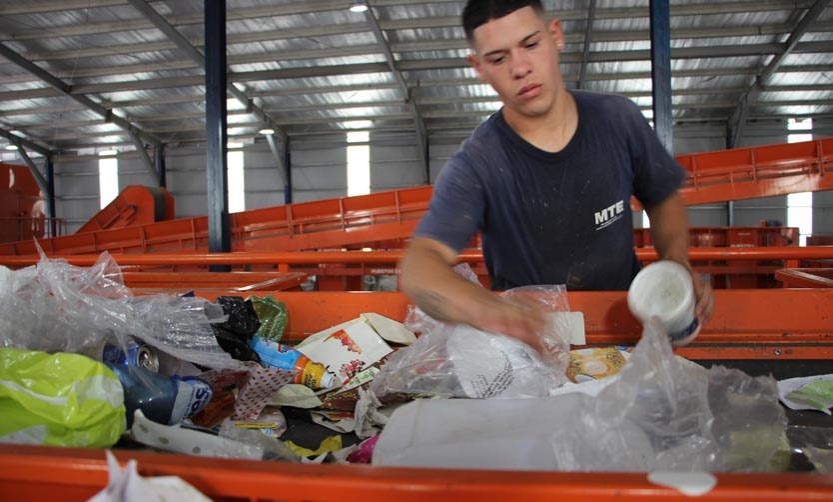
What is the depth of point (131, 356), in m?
1.240
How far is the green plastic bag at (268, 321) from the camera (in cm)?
194.2
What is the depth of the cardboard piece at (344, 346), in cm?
178.7
